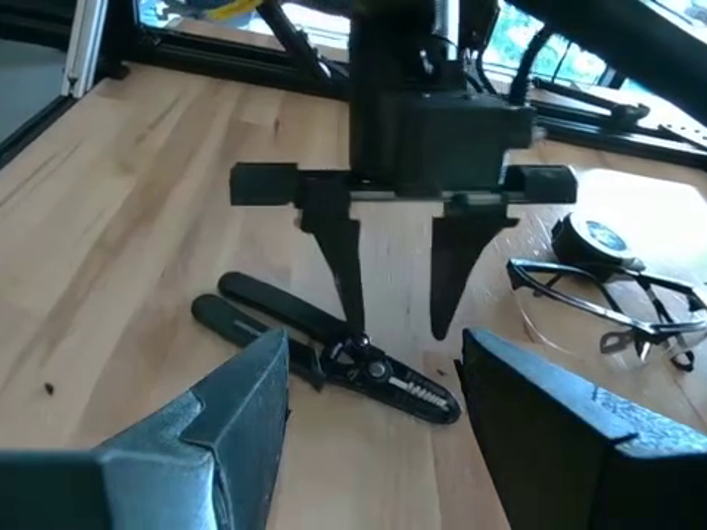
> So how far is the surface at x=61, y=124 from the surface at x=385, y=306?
0.330 metres
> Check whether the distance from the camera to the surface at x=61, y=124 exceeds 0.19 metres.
yes
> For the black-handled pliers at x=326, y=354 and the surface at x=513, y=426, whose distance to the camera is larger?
the black-handled pliers at x=326, y=354
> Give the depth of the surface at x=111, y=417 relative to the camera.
0.227 metres
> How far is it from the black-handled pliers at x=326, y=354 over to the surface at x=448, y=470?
0.087 metres
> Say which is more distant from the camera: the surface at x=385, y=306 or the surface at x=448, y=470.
the surface at x=385, y=306
